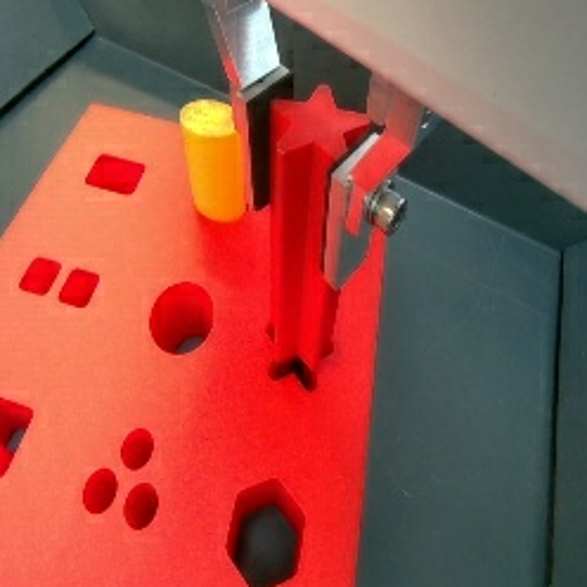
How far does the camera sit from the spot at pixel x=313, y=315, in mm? approx. 164 mm
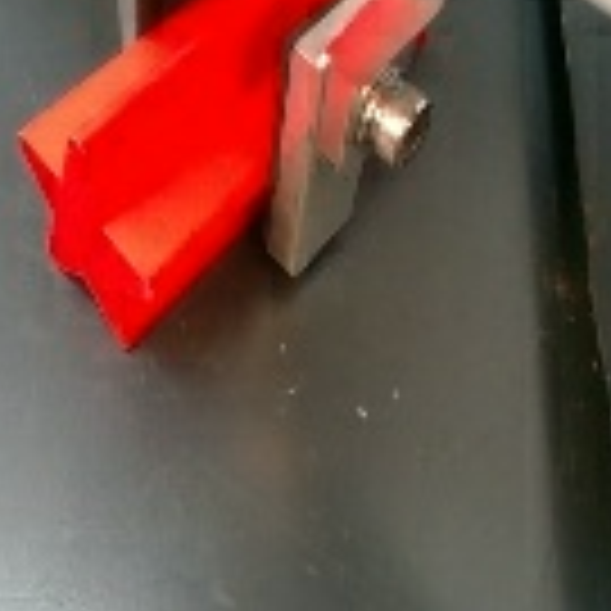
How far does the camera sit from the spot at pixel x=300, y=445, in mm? approx. 128 mm
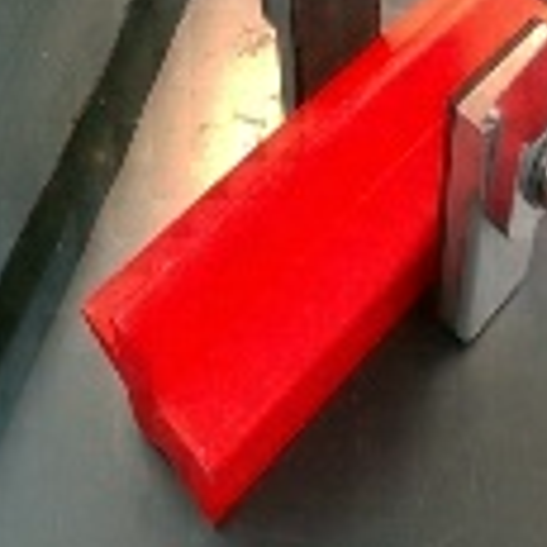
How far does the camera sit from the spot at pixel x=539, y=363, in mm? approx. 131 mm
